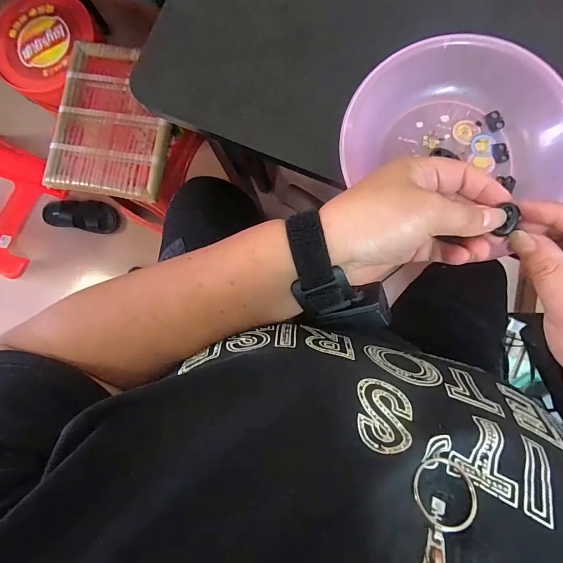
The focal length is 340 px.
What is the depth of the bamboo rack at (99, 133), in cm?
67.4
